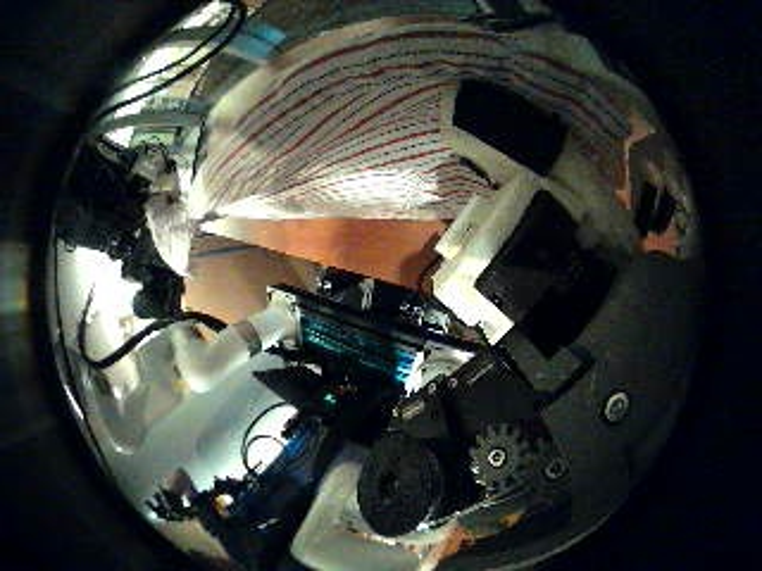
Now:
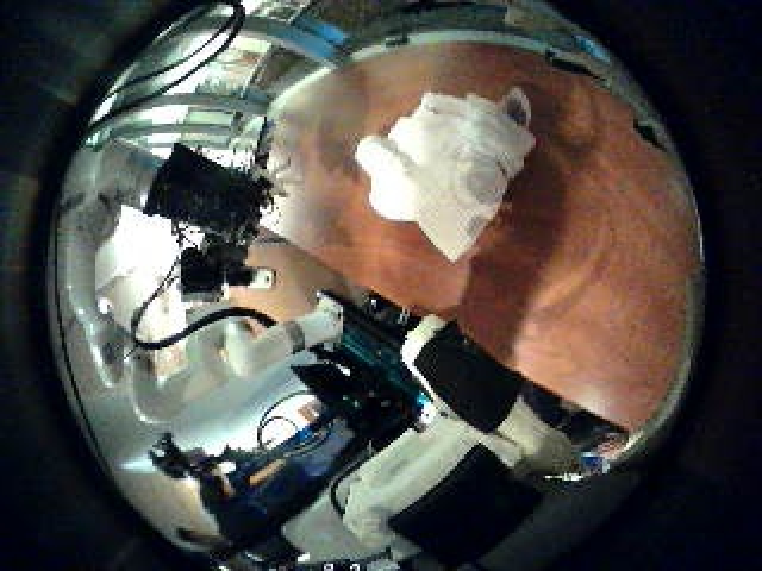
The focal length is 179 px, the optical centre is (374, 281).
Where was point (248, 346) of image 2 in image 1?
[201, 355]
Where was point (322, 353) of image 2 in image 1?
[284, 353]
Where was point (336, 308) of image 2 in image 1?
[289, 298]
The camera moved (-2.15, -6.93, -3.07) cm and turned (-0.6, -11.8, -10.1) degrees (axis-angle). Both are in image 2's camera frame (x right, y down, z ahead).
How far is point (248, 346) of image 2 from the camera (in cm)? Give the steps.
Match in image 1: (201, 355)
Lens distortion: too large to triangulate
Depth by eye: about 36.0 cm
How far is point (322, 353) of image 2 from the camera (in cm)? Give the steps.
Match in image 1: (284, 353)
Lens distortion: too large to triangulate
Depth by eye: about 56.9 cm
